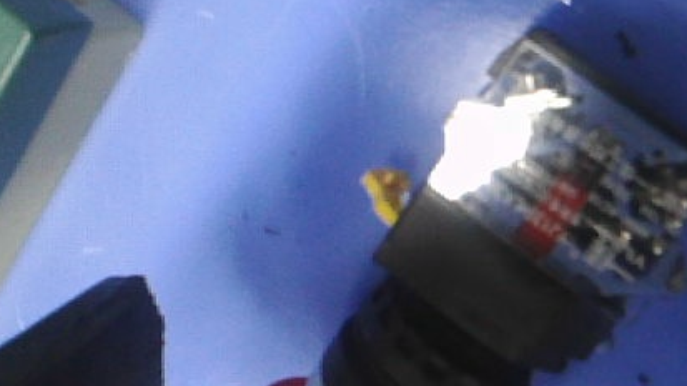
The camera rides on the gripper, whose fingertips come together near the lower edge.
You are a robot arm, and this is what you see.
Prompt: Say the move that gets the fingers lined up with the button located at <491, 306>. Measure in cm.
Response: right by 0.7 and up by 1.6

